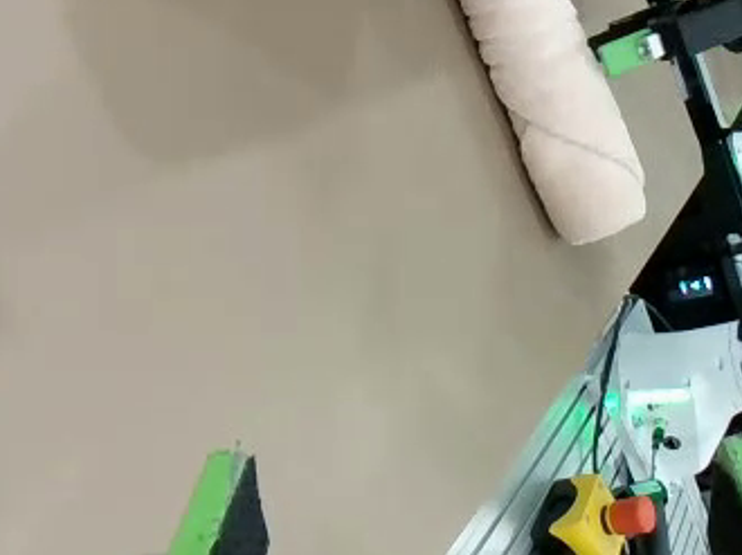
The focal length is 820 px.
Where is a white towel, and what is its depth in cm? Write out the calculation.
Position in the image: (574, 138)
Edges: (508, 111), (602, 74)
Size in pixels = √((602 − 508)² + (111 − 74)²) = 101 px
True size ≈ 7.1 cm
Depth = focal length × true size / size in pixels = 820 × 7.1 / 101 = 57.6 cm
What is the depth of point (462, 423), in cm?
43.1
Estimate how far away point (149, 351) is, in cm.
27.5
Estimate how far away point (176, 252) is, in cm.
29.8
